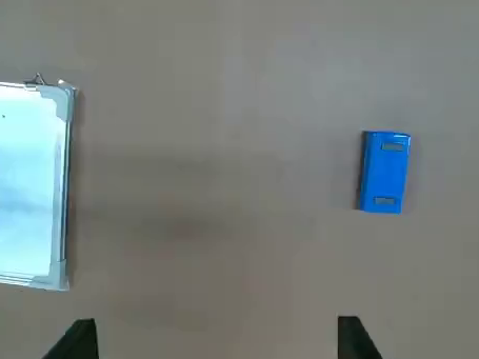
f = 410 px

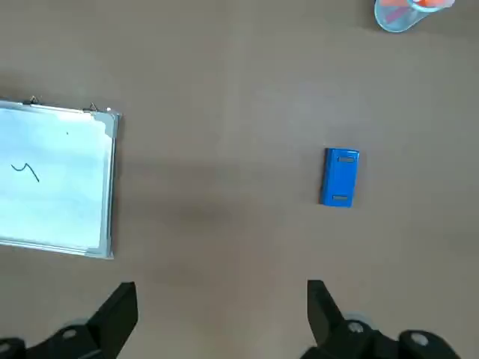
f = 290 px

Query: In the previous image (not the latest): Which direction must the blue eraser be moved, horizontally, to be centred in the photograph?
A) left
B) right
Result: A
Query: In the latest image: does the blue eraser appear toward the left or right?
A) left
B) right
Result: B
